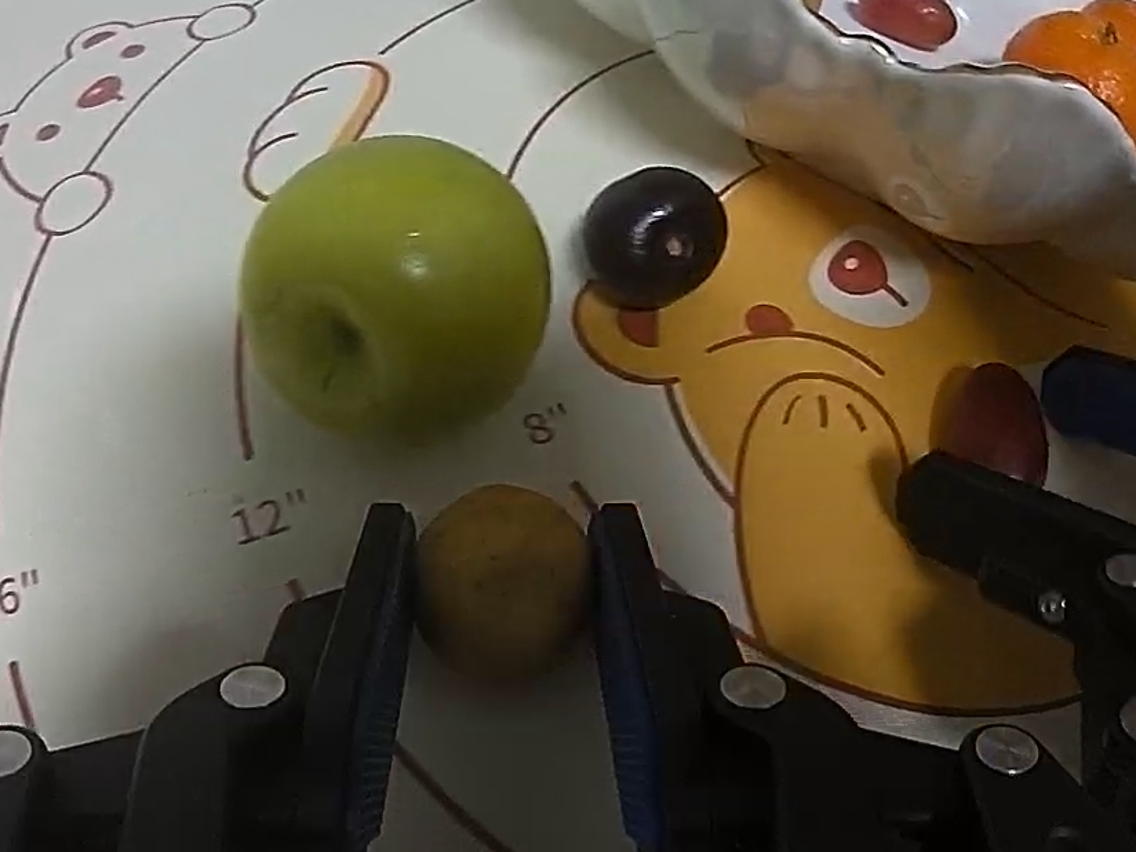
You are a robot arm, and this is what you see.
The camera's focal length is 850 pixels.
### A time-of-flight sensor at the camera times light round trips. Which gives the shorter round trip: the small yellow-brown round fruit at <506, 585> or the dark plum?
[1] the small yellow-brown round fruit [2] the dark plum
[1]

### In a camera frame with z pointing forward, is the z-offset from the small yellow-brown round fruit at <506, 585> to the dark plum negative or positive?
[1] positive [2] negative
[1]

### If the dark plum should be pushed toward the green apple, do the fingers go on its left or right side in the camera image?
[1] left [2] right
[2]

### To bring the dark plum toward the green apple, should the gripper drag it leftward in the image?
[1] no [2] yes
[2]

